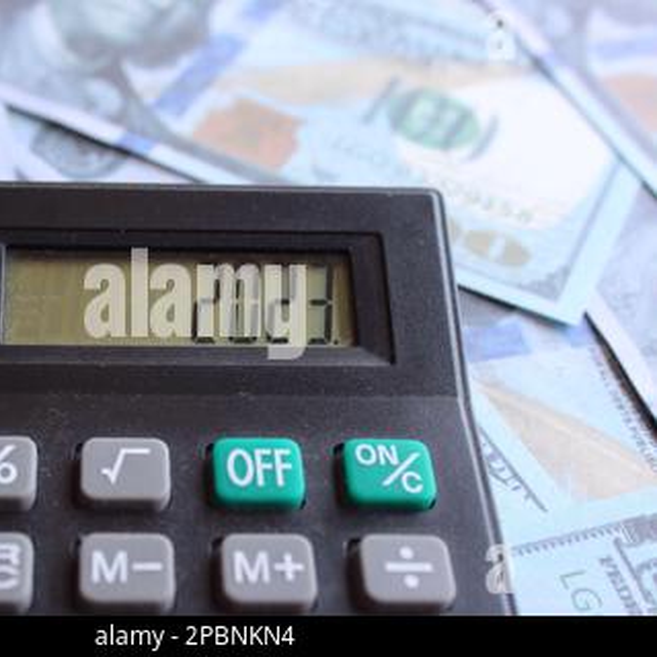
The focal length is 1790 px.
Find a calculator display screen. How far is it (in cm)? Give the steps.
Location: (175, 298)
Edge pixels: (3, 298), (352, 298)
Size in the image = 352 - 3 = 349 px
Physical size ~ 4.8 cm
Depth = focal length * physical size / size in the image = 1790 * 4.8 / 349 = 24.6 cm
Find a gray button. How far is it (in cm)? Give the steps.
Location: (405, 573)
Edge pixels: (356, 563), (454, 584)
Size in the image = sqrt((454 - 356)**2 + (584 - 563)**2) = 100 px
Physical size ~ 1.3 cm
Depth = focal length * physical size / size in the image = 1790 * 1.3 / 100 = 23.3 cm
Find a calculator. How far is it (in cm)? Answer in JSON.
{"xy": [175, 409], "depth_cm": 24.0}
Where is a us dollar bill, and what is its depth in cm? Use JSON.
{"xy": [64, 152], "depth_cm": 30.5}
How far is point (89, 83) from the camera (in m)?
0.316
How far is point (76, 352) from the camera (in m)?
0.244
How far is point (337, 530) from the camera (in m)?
0.230
